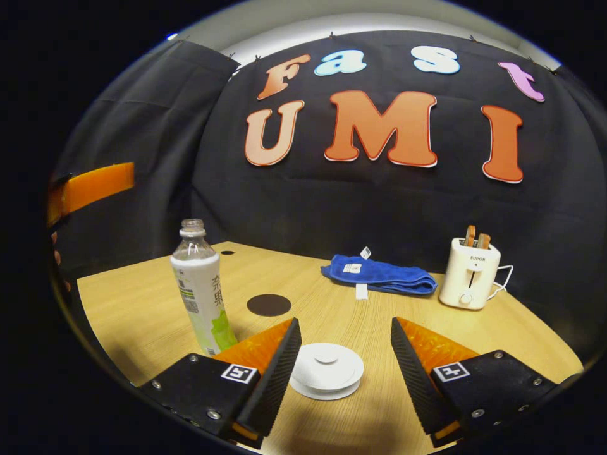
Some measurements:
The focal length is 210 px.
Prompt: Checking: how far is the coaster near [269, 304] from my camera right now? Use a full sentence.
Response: The coaster near [269, 304] is at a depth of 41 cm.

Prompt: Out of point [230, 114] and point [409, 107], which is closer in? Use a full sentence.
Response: Between point [409, 107] and point [230, 114], the nearer to the camera turns out to be point [409, 107].

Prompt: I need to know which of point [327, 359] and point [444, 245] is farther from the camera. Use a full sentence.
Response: Of point [327, 359] and point [444, 245], the one with the larger depth is point [444, 245].

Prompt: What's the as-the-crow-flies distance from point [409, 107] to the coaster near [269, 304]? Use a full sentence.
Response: The distance from point [409, 107] to the coaster near [269, 304] is 75 cm.

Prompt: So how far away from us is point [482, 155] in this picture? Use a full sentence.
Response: Point [482, 155] sits 38 cm from the camera.

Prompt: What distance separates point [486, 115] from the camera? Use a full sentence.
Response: The estimated depth of point [486, 115] from the camera is 33 cm.

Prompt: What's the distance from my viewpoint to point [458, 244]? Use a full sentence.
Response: The camera's distance to point [458, 244] comes out to 37 cm.

